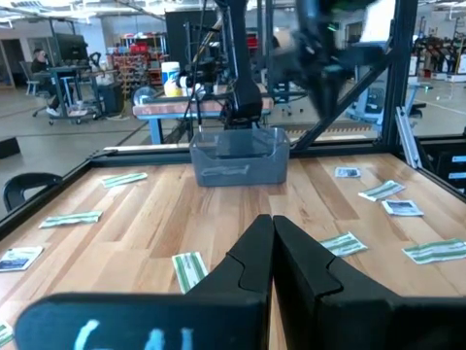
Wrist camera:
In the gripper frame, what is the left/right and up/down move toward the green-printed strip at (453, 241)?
Right by 10.4 inches, down by 6.6 inches
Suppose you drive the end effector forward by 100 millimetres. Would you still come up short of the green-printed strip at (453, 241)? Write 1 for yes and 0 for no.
1
